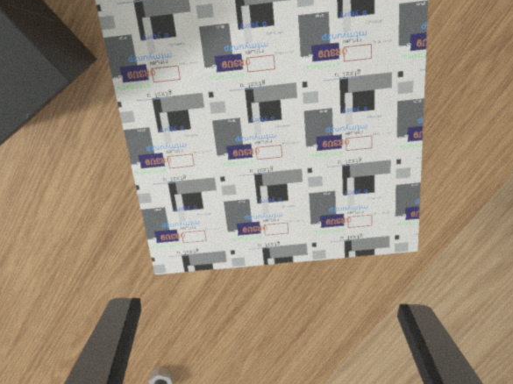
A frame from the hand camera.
Input: Give the two-axis move, ignoring depth, that centers the gripper on the nut seen at (x=161, y=375). In millimetres, please.
Output: Left: 76 millimetres / down: 263 millimetres.
Input: Is the gripper more to the left than the box seen at (x=7, y=55) is? Reply YES or NO.
Output: NO.
Input: How far ahead of your fingertips is the sheet of paper seen at (x=269, y=107), counting only the way the gripper faces in millimetres?
Output: 229 millimetres.
Input: whats the distance gripper tips -> the surface at (x=1, y=253)
In millimetres, please.
Output: 333 millimetres.
Input: I need the approach-axis distance from the fingertips to the nut seen at (x=161, y=375). In millimetres, please.
Output: 211 millimetres.
Input: how far left-right is the surface at (x=32, y=259) relative to the hand
In millimetres, please.
Output: Left: 175 millimetres.
Input: does the gripper's pointing line pass within 18 millimetres of the surface at (x=216, y=109)
Reply YES or NO.
Output: NO.
